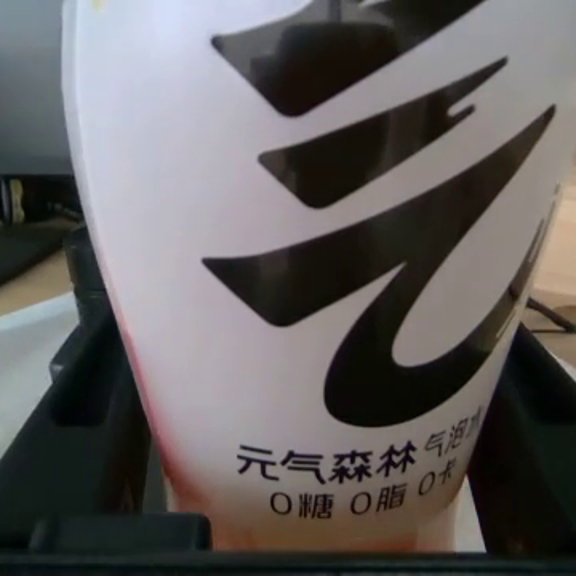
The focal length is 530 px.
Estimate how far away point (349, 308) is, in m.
0.06
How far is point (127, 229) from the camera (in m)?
0.06
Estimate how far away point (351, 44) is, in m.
0.05
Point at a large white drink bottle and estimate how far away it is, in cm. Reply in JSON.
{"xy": [324, 141], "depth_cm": 5.2}
